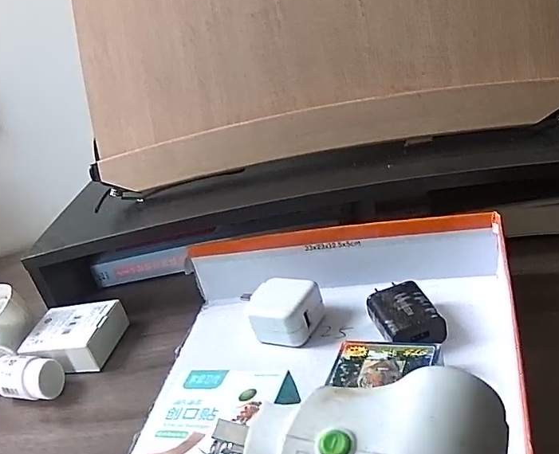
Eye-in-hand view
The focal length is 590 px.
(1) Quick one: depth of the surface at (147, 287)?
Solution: 20.3 in
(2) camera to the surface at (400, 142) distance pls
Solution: 17.4 in
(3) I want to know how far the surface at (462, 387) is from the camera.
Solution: 4.7 in
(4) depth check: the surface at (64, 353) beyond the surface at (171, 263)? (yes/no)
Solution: No
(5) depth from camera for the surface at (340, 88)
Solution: 17.5 in
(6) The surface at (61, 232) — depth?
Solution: 19.1 in
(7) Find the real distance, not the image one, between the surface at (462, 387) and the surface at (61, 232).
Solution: 17.0 in
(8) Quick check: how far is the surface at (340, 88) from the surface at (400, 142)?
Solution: 2.4 in
